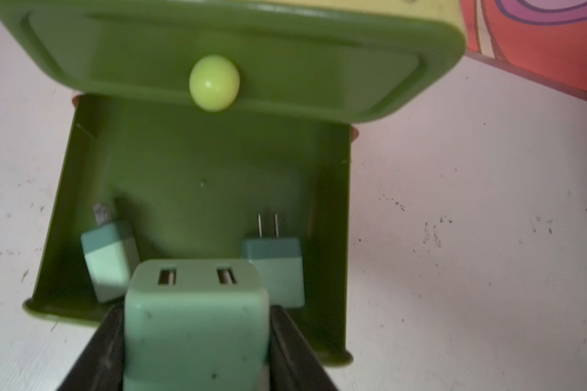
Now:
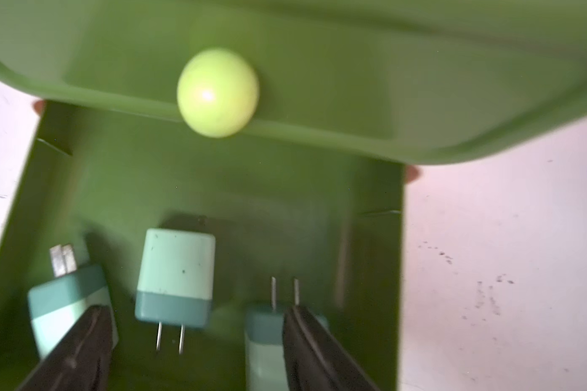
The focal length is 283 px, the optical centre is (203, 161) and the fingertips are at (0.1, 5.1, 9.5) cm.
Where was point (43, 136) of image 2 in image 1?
[80, 122]
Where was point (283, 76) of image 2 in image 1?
[256, 70]
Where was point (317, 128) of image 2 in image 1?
[283, 100]
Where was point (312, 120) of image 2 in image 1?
[278, 95]
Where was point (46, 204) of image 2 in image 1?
[82, 177]
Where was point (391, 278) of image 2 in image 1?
[344, 208]
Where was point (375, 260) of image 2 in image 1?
[334, 198]
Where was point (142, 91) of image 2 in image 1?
[163, 83]
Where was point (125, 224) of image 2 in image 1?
[146, 189]
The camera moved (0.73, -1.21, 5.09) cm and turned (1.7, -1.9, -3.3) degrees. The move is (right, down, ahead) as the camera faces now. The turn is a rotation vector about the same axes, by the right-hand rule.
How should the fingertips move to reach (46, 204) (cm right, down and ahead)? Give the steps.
In image 1: (82, 177)
Lens distortion: small
Without the rotation = (82, 177) rotated by (-1.7, 1.9, 3.3) degrees = (92, 179)
Parallax in x = 92 - 46 = 46 px
Pixels from centre = 92 - 203 = -111 px
Depth = (focal length * move right - pixels from centre * move ahead) / parallax = (283 * 0.73 - (-111) * 5.09) / 46 = (206.59 - (-564.99)) / 46 = 771.58 / 46 = 16.8 cm
Right of the camera ~ -9.3 cm
Down from the camera ~ 2.4 cm
Offset = (right, down, depth) - fingertips = (-9.3, 2.4, 16.8) - (0.1, 5.1, 9.5) = (-9.4, -2.7, 7.3) cm
Between the fingers? no
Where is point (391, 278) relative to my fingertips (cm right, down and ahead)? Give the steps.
In image 1: (344, 208)
Lens distortion: small
Without the rotation = (344, 208) rotated by (-1.7, 1.9, 3.3) degrees = (354, 226)
Parallax in y = 226 - 278 = -52 px
Pixels from centre = 226 - 161 = 65 px
Depth = (focal length * move down - pixels from centre * move ahead) / parallax = (283 * (-1.21) - 65 * 5.09) / (-52) = (-342.43 - 330.85) / (-52) = -673.28 / (-52) = 12.9 cm
Right of the camera ~ 8.6 cm
Down from the camera ~ 5.0 cm
Offset = (right, down, depth) - fingertips = (8.6, 5.0, 12.9) - (0.1, 5.1, 9.5) = (8.5, -0.1, 3.4) cm
Between the fingers? no
